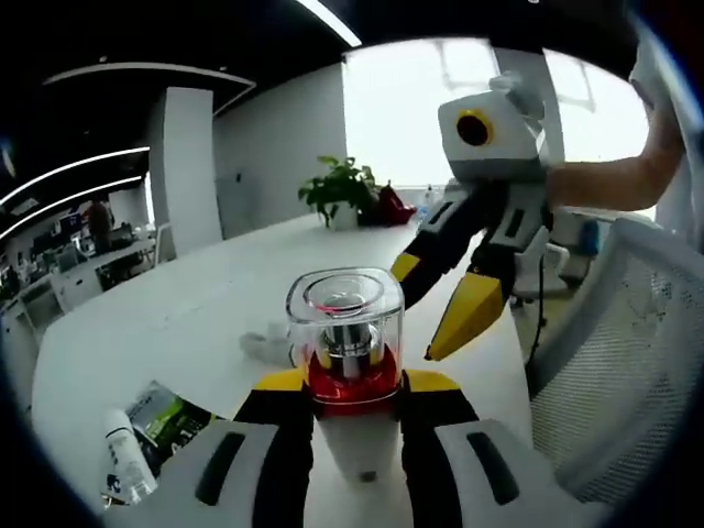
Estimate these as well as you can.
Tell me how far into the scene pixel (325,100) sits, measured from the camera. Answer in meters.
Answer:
2.29 m
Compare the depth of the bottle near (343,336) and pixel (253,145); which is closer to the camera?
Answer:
the bottle near (343,336)
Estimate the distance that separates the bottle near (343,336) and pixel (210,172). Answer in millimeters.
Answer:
3227 mm
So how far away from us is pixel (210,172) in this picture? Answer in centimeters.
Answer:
240 cm
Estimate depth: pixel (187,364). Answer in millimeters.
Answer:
244 mm
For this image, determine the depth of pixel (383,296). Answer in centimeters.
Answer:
8 cm
